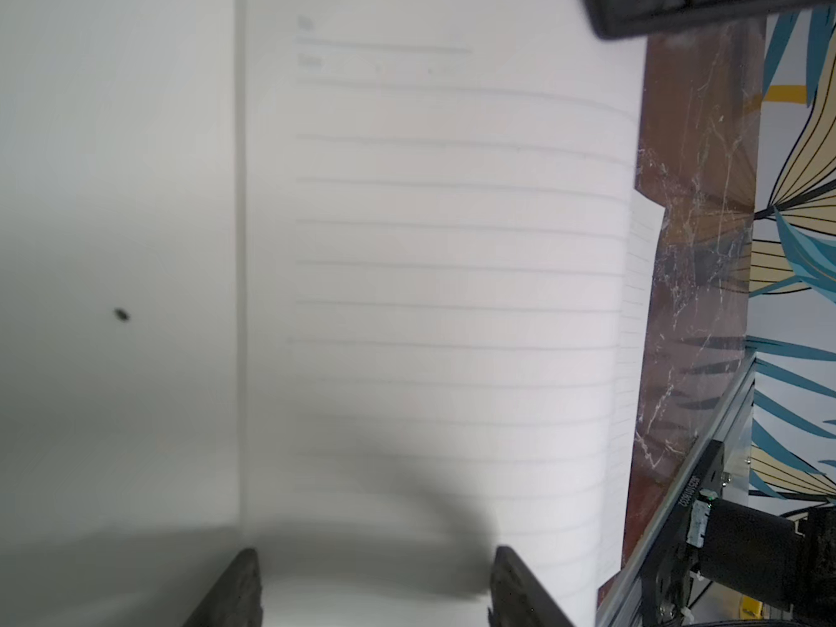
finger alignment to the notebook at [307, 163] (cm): left 1.4 and up 7.7
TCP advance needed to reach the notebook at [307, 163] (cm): 3.0
